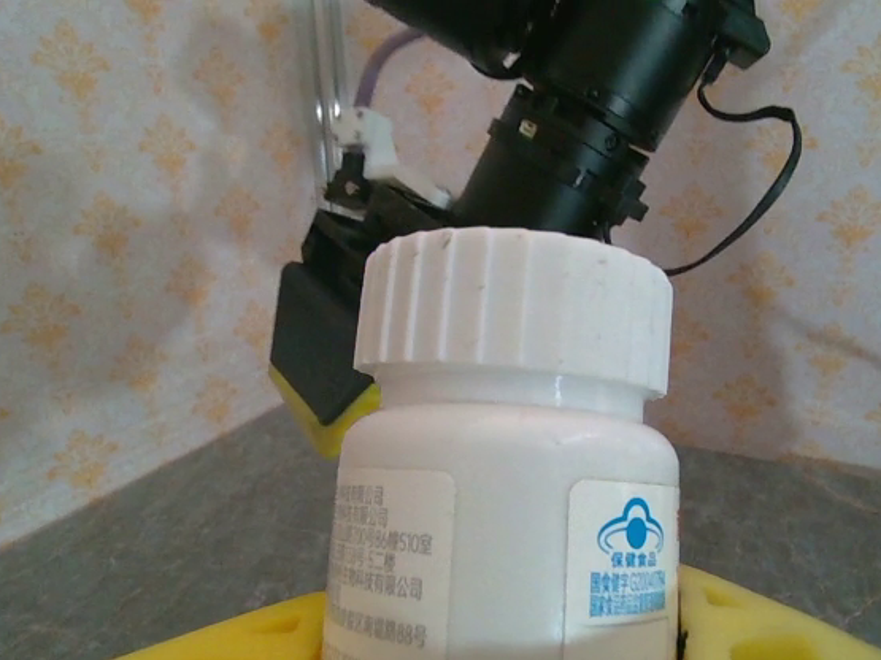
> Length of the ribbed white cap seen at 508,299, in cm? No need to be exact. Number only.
4
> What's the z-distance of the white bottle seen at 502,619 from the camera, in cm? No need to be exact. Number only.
6
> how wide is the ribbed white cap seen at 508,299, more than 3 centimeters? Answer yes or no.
no
